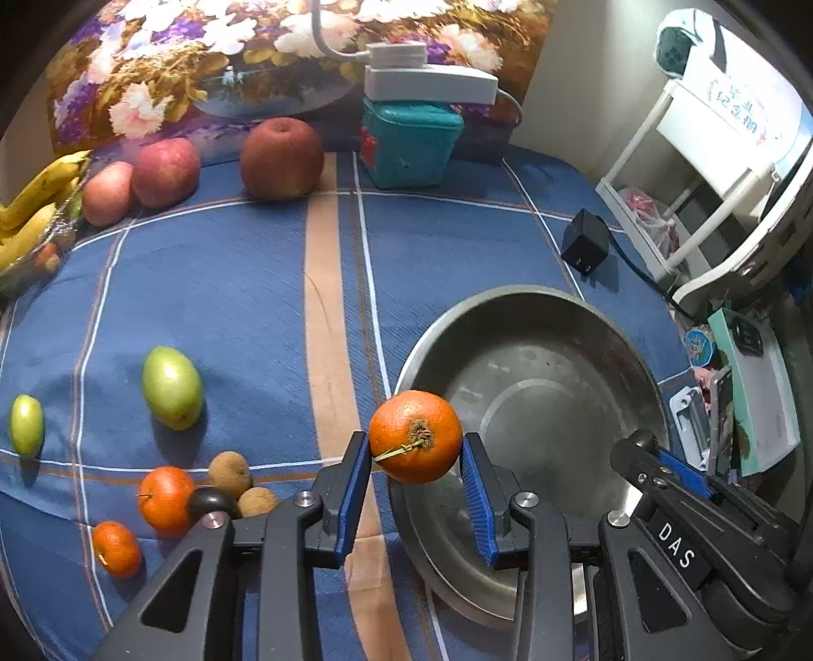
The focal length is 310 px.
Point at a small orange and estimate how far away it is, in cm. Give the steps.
Location: (416, 425)
Edges: (387, 400), (445, 473)
Size in pixels = sqrt((445 - 387)**2 + (473 - 400)**2) = 93 px
Actual size ~ 3.4 cm
Distance = focal length * actual size / size in pixels = 310 * 3.4 / 93 = 11.3 cm
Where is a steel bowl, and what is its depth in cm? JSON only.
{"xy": [534, 370], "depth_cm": 22.1}
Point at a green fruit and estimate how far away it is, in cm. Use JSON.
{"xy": [170, 380], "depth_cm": 13.1}
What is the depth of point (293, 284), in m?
0.20
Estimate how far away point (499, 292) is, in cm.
19.9
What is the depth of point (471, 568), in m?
0.15
